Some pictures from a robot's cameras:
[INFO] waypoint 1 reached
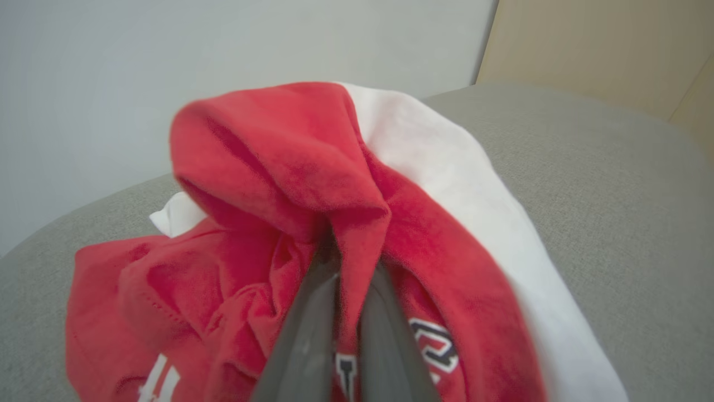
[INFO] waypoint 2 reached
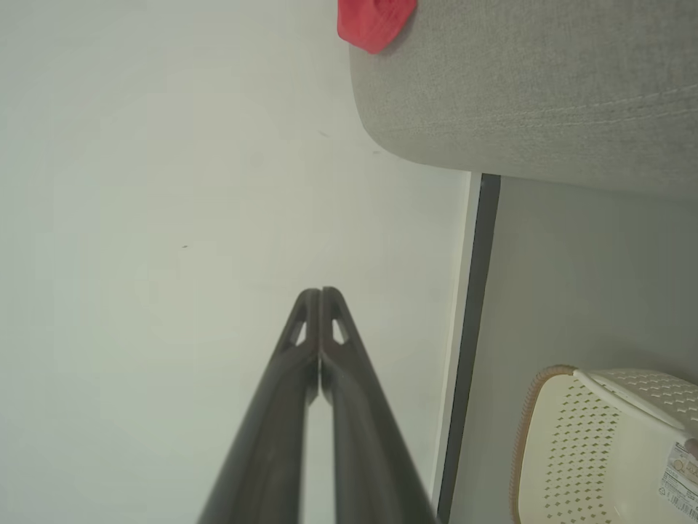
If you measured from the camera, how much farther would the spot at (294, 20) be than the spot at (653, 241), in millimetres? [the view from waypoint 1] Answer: 196
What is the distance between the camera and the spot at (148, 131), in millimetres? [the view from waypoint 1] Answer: 347
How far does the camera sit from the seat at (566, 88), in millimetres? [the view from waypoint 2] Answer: 172
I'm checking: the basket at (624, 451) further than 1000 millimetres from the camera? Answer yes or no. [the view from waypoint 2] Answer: no
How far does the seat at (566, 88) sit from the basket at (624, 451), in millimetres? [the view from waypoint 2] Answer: 489
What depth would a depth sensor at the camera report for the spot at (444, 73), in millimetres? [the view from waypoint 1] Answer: 709
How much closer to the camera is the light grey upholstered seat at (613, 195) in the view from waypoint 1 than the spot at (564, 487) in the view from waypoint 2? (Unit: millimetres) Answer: 241
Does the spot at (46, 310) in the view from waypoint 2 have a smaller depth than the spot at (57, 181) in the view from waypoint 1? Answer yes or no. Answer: no
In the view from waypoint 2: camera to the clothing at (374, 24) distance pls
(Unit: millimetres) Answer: 299
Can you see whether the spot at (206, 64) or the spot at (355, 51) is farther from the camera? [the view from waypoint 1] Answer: spot at (355, 51)
